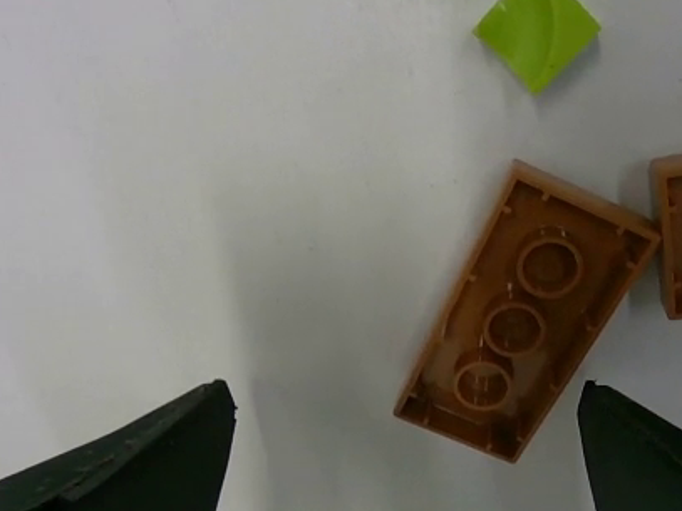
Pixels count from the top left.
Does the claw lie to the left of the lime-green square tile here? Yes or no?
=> yes
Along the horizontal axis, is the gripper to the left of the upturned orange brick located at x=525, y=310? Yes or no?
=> yes
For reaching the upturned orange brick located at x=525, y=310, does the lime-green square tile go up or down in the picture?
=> down
